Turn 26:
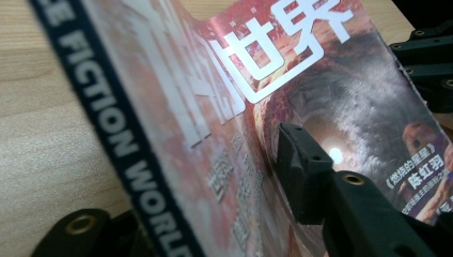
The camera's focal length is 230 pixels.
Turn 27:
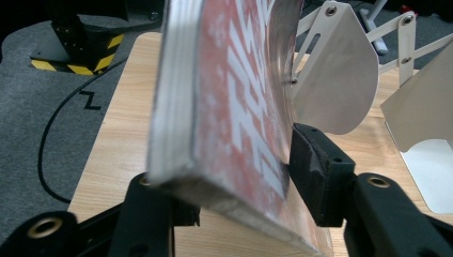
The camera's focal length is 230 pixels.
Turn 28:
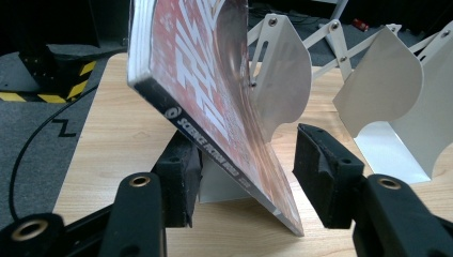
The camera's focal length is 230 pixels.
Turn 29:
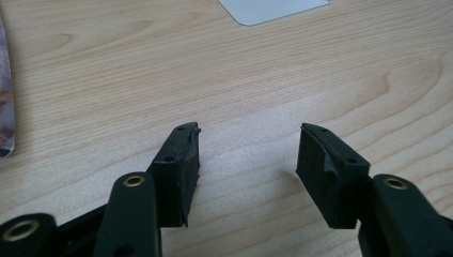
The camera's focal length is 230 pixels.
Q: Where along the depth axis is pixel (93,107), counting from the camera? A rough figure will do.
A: ~5 inches
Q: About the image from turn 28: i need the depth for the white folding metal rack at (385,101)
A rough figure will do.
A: ~11 inches
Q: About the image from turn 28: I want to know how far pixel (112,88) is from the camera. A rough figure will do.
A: ~14 inches
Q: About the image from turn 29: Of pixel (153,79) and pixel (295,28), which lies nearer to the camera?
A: pixel (153,79)
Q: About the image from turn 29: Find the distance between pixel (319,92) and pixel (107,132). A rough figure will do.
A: ~5 inches
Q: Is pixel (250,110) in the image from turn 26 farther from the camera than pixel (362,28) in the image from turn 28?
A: no
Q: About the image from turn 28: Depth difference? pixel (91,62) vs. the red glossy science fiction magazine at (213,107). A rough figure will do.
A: ~46 inches
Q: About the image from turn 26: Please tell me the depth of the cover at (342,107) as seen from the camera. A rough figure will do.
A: ~5 inches
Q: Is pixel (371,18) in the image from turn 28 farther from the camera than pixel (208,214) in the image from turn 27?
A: yes
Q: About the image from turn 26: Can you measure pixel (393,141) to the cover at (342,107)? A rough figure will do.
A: ~1 inch
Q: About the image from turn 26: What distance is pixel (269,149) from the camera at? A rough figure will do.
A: ~4 inches
